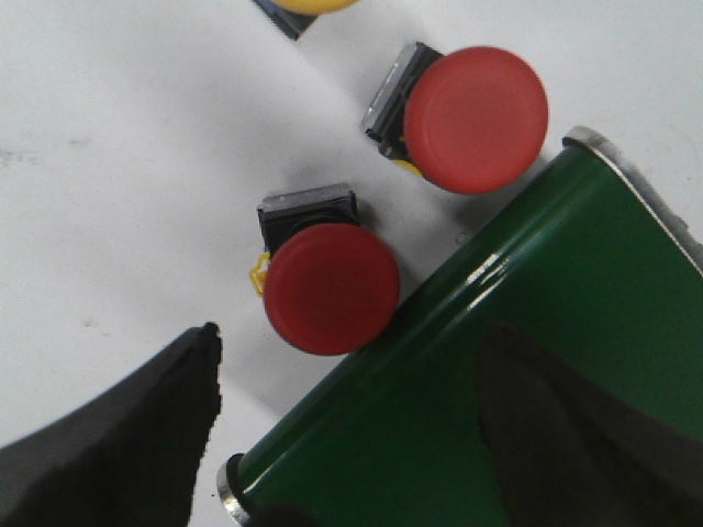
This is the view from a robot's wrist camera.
Estimate the distance between the camera and the spot at column 321, row 131. -> 0.211 m
What's the camera's distance to the spot at column 260, row 329? -> 0.231 m
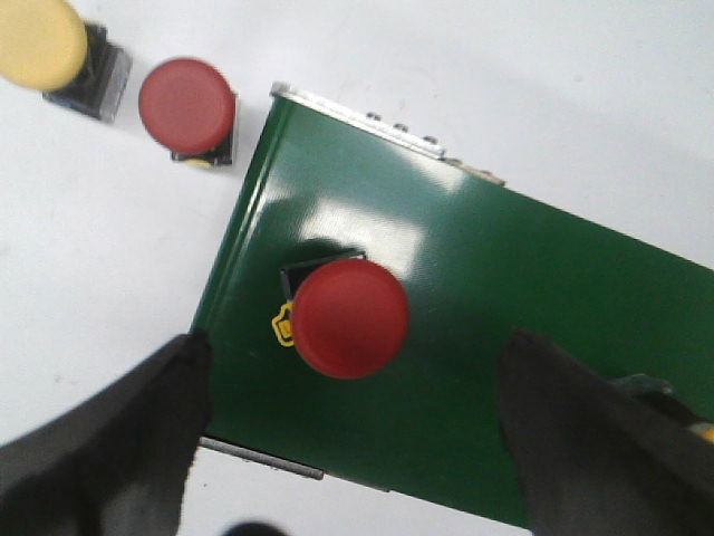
Estimate the distance between the camera and the spot at column 336, row 357. -> 0.182 m
What's the camera's distance to the spot at column 349, row 179? -> 0.241 m
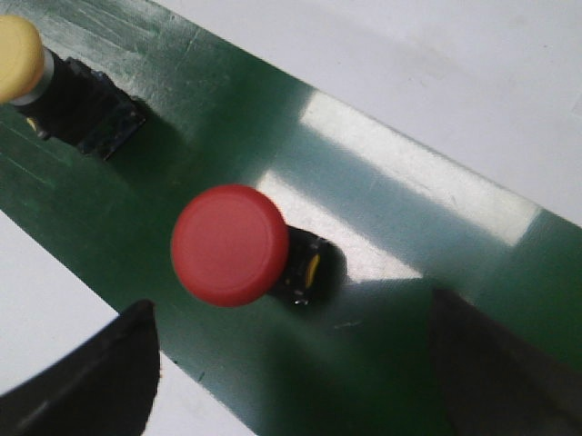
Estimate the distance between the camera and the spot at column 505, row 151. -> 0.252 m
What's the camera's distance to the spot at column 151, row 80? -> 0.234 m
